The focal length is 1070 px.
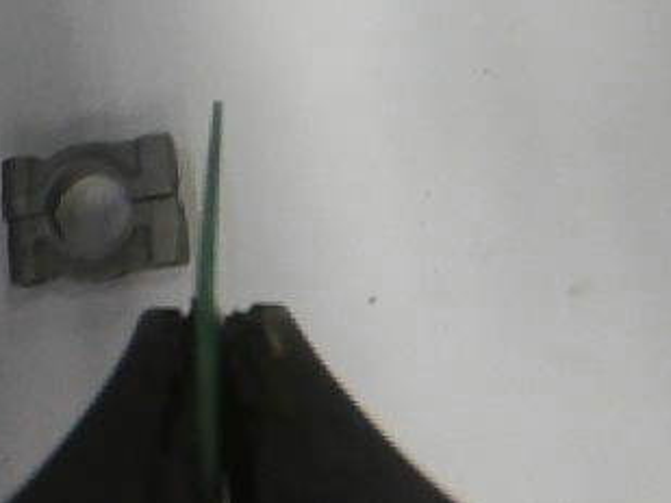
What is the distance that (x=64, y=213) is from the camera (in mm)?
308

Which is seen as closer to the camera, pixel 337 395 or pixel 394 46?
pixel 337 395

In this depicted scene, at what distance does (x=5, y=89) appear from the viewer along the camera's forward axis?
316 millimetres

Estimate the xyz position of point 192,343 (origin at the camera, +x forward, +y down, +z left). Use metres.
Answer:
(0.104, 0.009, 0.014)

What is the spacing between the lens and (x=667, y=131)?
1.025ft

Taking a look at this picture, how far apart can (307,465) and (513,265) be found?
23.0cm

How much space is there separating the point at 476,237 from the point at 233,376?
21.6 centimetres

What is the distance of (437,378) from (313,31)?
0.107m

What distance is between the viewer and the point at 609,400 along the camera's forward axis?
30.0 cm

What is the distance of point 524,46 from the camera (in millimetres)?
317

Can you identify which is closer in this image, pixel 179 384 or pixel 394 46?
pixel 179 384

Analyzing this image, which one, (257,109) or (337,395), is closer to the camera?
(337,395)

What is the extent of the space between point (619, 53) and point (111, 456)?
10.41 inches

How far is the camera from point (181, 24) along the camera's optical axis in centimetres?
32.0

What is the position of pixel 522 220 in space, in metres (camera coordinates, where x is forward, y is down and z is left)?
(0.308, -0.009, -0.052)

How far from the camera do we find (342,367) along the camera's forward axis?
302 millimetres

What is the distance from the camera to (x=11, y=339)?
0.303 metres

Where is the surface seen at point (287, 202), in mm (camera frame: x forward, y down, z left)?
(310, -14, 14)

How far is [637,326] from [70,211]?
6.31 inches

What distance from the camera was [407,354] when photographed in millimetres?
302

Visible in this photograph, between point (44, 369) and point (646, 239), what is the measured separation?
0.560 feet
